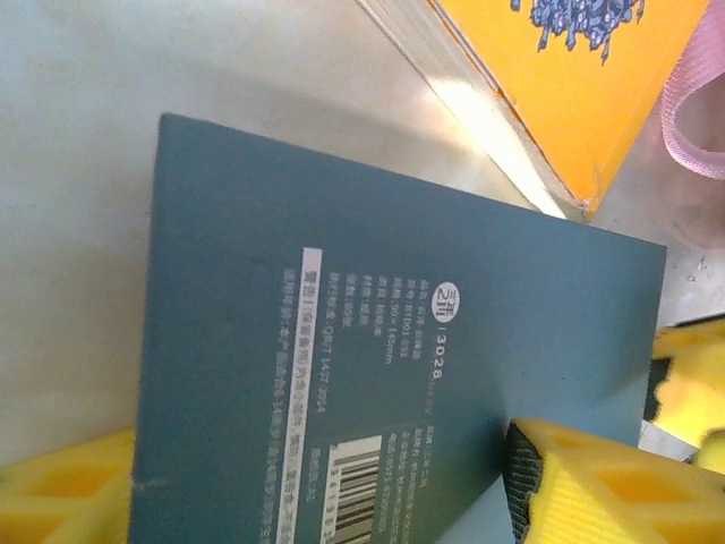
[request] Is the point at (479,84) nearer the camera than the point at (682,294) is?
A: Yes B: No
[reply] A: Yes
[request] Can you measure the point at (323,219) to the point at (90,470)?
A: 35 mm B: 54 mm
[reply] B: 54 mm
[request] How far does the point at (496,265) lie from the point of view of this shot?
A: 82 mm B: 54 mm
[reply] A: 82 mm
[request] In this picture, how far from the camera is the point at (578,321)?
A: 68 mm B: 103 mm
[reply] B: 103 mm
